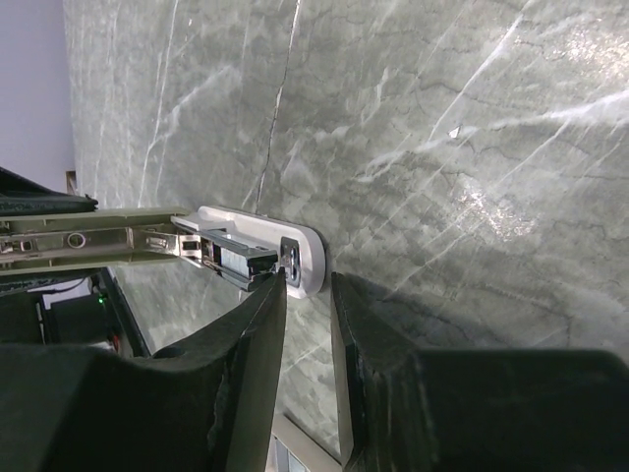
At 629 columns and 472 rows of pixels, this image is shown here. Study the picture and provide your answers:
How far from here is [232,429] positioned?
70mm

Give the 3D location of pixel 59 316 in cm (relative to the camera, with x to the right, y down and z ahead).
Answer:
(-29.9, 9.4, 43.7)

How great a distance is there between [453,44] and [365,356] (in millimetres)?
84

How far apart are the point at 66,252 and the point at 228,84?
116 mm

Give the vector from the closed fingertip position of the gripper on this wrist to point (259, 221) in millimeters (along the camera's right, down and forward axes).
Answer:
(-23, -24, 29)

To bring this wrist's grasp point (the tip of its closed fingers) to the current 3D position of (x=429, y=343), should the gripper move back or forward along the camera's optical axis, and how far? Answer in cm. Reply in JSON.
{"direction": "back", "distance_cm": 2.7}

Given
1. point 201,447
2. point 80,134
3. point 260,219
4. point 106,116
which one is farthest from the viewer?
point 80,134

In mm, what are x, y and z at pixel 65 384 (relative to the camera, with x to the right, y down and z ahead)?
(-22, 13, 32)

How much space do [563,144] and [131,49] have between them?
0.331 meters

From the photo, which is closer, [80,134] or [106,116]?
[106,116]

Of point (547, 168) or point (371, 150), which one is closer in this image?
point (547, 168)

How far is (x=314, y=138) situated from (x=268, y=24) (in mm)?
57

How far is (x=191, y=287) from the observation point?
280mm

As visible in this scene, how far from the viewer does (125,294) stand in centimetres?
45.4

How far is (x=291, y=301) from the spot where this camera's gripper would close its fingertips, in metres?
0.034

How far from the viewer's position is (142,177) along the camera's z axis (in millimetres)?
333

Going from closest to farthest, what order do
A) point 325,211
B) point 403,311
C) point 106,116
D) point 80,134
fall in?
point 403,311, point 325,211, point 106,116, point 80,134

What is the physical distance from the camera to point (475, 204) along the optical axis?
10.4 centimetres

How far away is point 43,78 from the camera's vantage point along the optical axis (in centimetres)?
54.1

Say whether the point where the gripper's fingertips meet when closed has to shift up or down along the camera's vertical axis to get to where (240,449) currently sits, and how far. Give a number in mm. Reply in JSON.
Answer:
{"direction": "down", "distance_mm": 25}

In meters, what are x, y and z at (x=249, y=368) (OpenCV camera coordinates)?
(-0.016, 0.029, 0.084)

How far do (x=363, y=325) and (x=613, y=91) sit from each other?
0.072 m

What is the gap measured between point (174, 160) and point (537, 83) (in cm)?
23.6

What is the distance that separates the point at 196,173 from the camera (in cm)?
24.3

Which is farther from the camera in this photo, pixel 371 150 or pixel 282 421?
pixel 282 421

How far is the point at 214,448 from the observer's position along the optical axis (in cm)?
6.7

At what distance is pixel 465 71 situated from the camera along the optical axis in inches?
3.97
